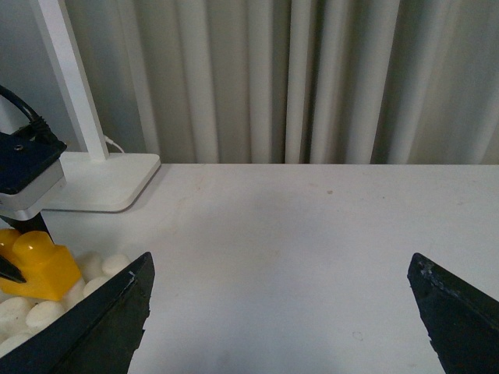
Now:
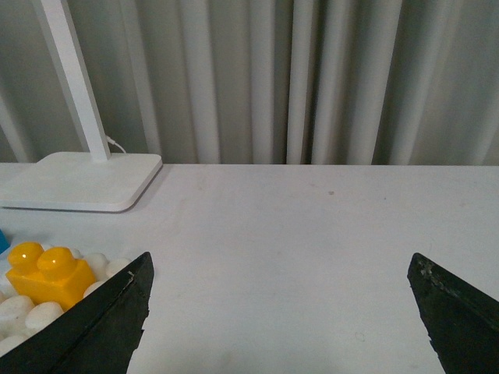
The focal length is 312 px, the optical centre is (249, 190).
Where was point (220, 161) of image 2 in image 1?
[218, 161]
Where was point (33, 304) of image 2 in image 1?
[31, 304]
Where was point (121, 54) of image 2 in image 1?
[119, 53]
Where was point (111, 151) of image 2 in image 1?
[110, 151]
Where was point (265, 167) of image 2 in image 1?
[263, 166]
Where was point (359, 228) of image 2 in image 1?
[358, 227]
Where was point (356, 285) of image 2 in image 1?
[355, 284]
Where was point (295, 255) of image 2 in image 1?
[293, 254]
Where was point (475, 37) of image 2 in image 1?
[474, 36]
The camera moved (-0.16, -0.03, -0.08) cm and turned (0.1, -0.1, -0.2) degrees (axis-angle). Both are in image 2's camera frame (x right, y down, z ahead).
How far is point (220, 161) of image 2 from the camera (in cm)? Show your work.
Match in image 1: (218, 161)
Lens distortion: small
Corrected for the turn = (218, 161) rotated by (-0.1, 0.1, 0.2) degrees = (219, 161)
Parallax in x = 219 - 220 = -1 px, too small to triangulate
Depth ≈ 60.4 cm
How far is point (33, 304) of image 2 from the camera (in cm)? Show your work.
Match in image 1: (31, 304)
Lens distortion: small
Corrected for the turn = (31, 304) rotated by (-0.1, 0.1, 0.2) degrees = (31, 304)
Parallax in x = 31 - 33 = -2 px, too small to triangulate
Depth ≈ 27.6 cm
